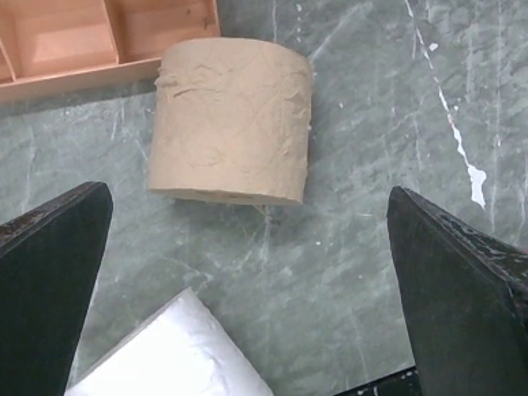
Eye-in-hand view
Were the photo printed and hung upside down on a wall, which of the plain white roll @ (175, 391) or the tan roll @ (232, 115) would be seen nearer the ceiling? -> The plain white roll.
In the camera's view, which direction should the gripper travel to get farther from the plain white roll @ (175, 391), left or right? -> Right.
